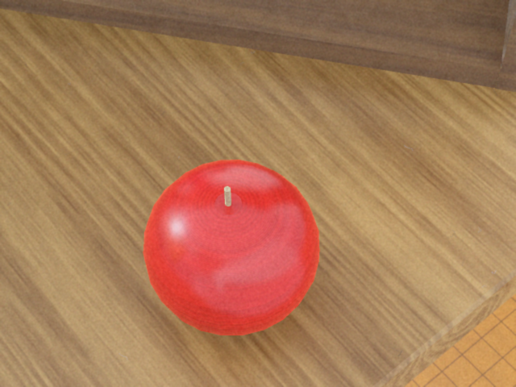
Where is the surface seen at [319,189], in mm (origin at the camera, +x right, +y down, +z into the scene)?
(29, -2, 481)

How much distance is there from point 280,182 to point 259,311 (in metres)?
0.052

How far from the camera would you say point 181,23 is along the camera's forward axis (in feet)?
1.724

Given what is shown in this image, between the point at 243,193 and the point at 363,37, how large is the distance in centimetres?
14.8

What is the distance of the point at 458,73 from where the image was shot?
0.510m

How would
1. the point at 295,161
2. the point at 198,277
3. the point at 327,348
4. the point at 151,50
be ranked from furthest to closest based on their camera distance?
the point at 151,50
the point at 295,161
the point at 327,348
the point at 198,277

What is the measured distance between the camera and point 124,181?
1.594 ft

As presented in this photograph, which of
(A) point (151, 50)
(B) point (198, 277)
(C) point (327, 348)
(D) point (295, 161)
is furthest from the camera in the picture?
(A) point (151, 50)

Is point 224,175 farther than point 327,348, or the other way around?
point 327,348

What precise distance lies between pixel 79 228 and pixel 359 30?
17.0cm

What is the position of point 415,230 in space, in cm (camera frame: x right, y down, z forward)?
(7.2, 1.7, 46.8)

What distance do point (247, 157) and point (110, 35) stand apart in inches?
4.21

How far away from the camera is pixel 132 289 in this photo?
454 millimetres

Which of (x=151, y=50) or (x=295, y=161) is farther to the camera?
(x=151, y=50)

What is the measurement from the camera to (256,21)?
52.1 centimetres

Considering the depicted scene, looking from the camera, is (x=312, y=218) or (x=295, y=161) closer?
(x=312, y=218)

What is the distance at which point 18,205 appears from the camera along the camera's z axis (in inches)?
18.89

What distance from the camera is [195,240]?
0.394m

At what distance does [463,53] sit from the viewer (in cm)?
50.7

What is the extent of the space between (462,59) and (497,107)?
29 mm

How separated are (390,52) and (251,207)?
149 mm

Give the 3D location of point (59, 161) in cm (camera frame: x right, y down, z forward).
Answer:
(-9.5, -1.5, 49.3)

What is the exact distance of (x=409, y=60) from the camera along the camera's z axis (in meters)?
0.510
